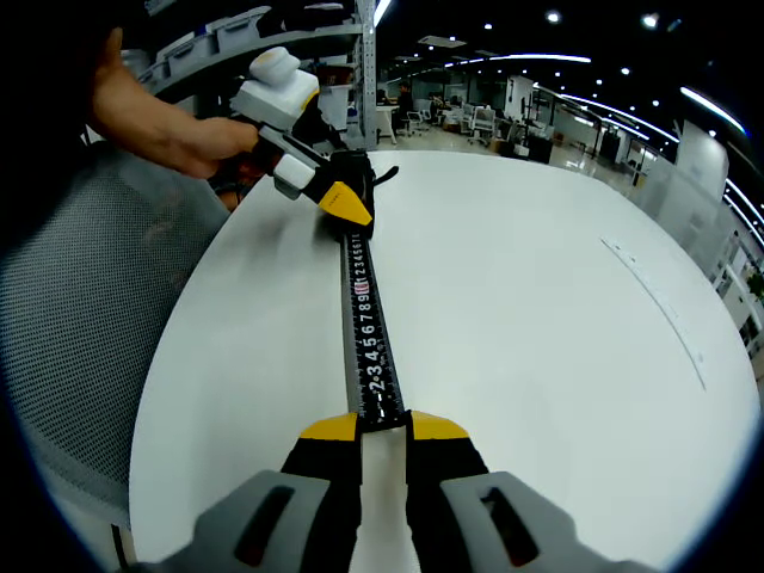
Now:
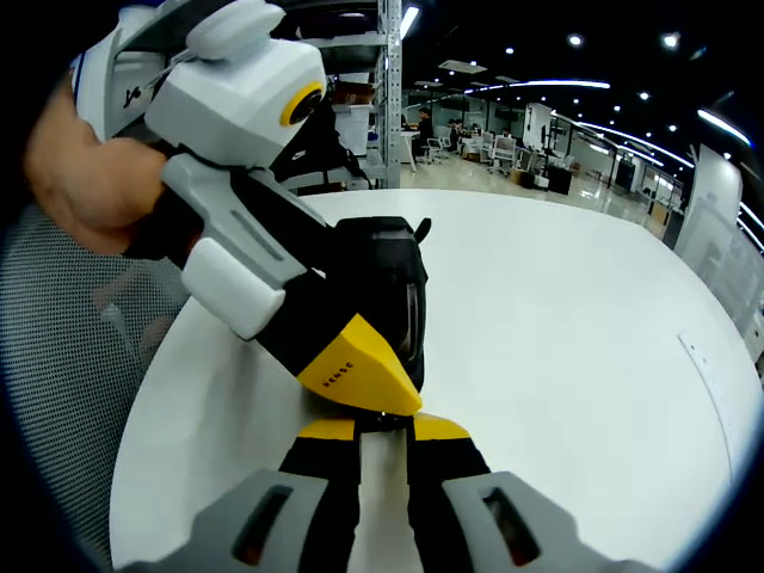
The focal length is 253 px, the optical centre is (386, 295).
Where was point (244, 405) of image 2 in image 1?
[276, 253]
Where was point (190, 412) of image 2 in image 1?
[238, 265]
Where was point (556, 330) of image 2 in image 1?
[471, 218]
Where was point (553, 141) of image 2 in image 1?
[534, 112]
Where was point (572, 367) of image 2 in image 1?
[479, 233]
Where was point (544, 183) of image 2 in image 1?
[525, 152]
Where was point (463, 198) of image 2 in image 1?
[423, 155]
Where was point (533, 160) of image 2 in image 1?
[513, 130]
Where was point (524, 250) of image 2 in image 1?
[461, 182]
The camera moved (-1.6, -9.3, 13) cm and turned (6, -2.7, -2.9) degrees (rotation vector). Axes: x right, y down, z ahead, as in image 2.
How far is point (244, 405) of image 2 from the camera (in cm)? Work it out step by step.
In image 1: (276, 253)
Lens distortion: too large to triangulate
Estimated depth ~ 12.9 cm
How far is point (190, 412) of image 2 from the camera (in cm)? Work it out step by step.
In image 1: (238, 265)
Lens distortion: too large to triangulate
Estimated depth ~ 11.7 cm
